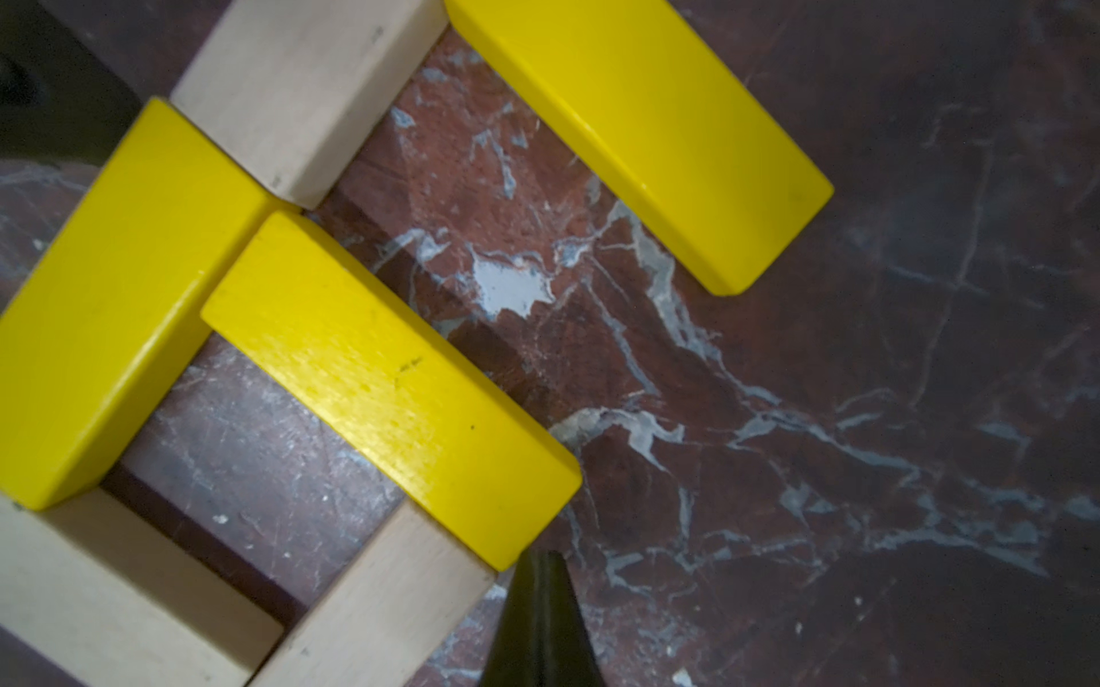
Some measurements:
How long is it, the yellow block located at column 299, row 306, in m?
0.09 meters

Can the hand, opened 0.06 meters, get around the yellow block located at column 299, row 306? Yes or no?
yes

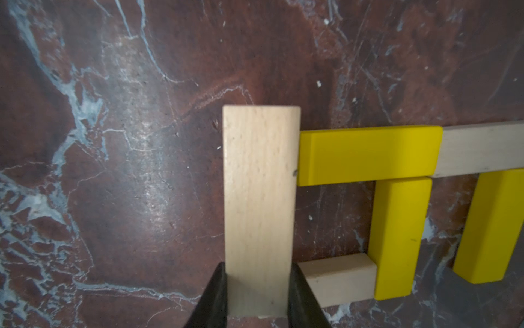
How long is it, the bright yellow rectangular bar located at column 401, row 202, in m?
0.09 meters

